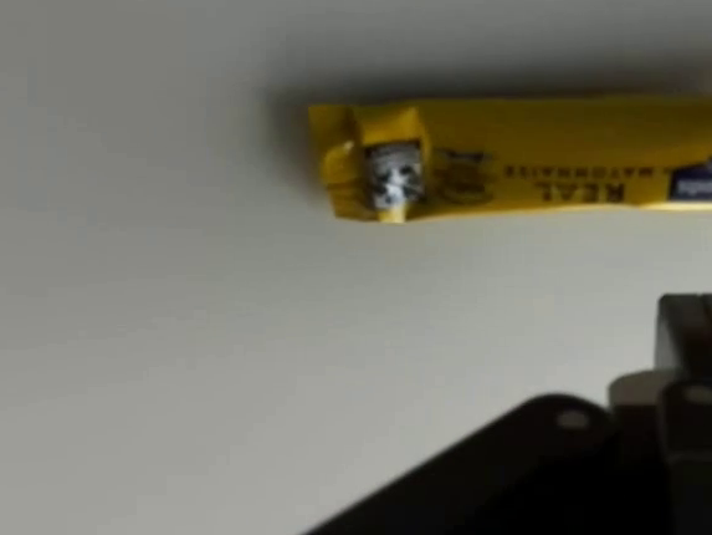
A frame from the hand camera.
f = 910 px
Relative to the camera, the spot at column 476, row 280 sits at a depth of 20.2 centimetres.
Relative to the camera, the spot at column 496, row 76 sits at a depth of 16.1 centimetres.
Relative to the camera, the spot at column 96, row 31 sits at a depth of 16.0 centimetres.
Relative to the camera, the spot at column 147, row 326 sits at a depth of 21.7 centimetres.
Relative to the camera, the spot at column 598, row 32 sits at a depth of 15.4 centimetres.
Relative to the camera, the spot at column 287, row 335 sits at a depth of 21.7 centimetres.
